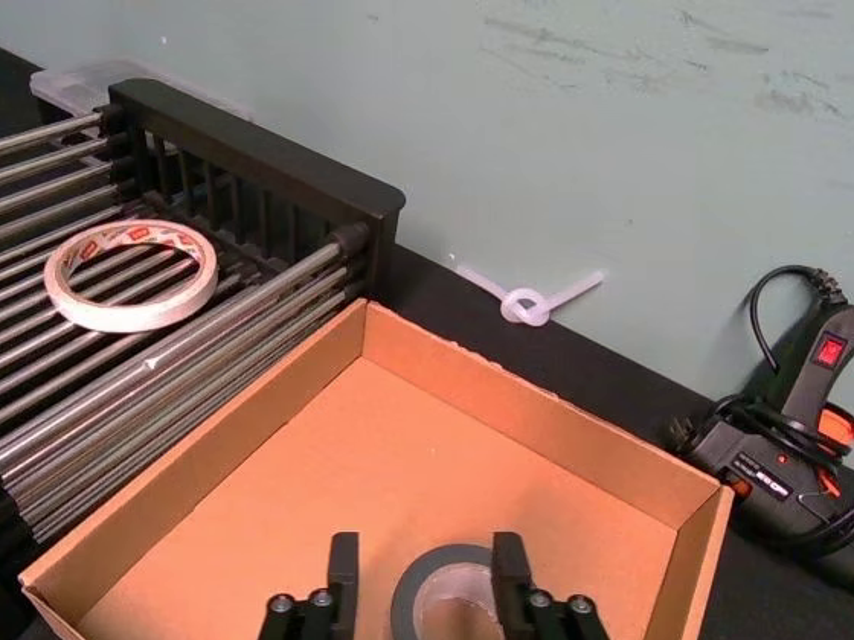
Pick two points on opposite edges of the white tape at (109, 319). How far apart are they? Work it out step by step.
True span ≈ 9.2 cm
Edge pixels: (44, 275), (217, 275)
Span in pixels = 217 − 44 = 173 px
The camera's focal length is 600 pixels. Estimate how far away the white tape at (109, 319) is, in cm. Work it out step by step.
Distance from the camera = focal length × true span ÷ span in pixels = 600 × 9.2 ÷ 173 = 31.9 cm
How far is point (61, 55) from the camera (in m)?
0.581
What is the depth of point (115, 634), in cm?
22.3
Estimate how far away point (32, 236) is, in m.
0.380
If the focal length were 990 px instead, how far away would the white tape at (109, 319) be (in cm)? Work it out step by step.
Distance from the camera = focal length × true span ÷ span in pixels = 990 × 9.2 ÷ 173 = 52.6 cm
